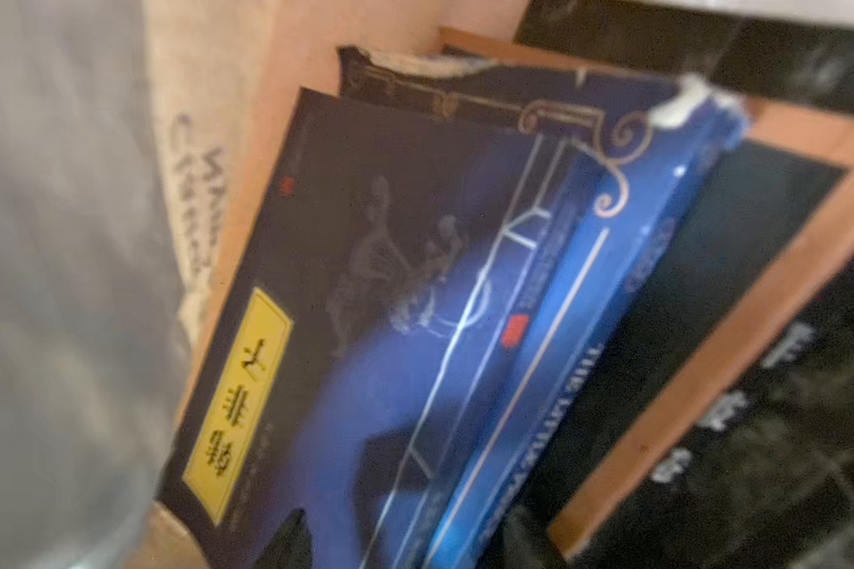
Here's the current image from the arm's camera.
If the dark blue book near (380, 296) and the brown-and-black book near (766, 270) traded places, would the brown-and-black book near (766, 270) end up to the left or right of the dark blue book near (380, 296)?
left
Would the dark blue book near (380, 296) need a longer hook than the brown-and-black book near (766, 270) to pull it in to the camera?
yes
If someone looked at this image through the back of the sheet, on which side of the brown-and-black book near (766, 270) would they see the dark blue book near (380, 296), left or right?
right
